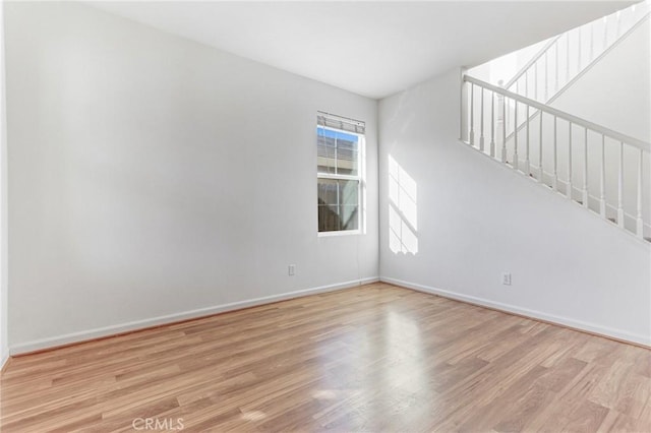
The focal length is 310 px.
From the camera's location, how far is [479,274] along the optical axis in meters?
3.31

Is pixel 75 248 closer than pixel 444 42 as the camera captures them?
Yes

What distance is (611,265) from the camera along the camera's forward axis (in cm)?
249

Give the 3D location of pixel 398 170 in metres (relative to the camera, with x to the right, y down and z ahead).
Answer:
(0.99, -0.63, 4.16)

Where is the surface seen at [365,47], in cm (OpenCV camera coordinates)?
(39, -164, 298)

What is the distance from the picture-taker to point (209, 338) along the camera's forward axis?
2.43 m

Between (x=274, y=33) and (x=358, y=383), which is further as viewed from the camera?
(x=274, y=33)

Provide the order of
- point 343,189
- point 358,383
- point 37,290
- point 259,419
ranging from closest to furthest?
point 259,419 → point 358,383 → point 37,290 → point 343,189

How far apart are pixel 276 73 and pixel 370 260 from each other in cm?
269

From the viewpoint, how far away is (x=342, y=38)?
111 inches

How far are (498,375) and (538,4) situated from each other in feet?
9.02

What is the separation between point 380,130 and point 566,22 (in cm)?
221

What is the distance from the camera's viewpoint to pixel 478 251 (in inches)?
131

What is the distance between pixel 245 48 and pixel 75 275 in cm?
247

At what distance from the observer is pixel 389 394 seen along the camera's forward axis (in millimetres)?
1675

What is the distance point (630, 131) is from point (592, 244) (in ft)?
4.81

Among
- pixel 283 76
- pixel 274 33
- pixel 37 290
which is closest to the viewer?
pixel 37 290

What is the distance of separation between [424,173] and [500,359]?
7.55 feet

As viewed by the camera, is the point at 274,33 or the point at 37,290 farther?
the point at 274,33

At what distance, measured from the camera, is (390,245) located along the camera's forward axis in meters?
4.29

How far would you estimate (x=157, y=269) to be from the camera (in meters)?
2.68

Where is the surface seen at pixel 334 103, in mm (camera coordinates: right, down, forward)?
(110, -1447, 3920)

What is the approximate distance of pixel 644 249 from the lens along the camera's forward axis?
7.73ft
